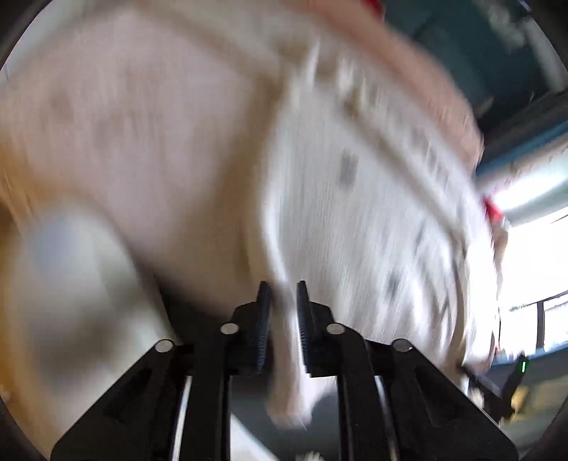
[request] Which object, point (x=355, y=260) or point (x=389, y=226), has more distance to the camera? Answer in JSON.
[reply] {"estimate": "point (x=389, y=226)"}
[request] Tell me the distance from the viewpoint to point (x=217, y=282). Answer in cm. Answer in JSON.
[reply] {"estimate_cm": 13.0}
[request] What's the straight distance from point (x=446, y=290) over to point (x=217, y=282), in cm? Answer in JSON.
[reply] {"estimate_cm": 30.0}
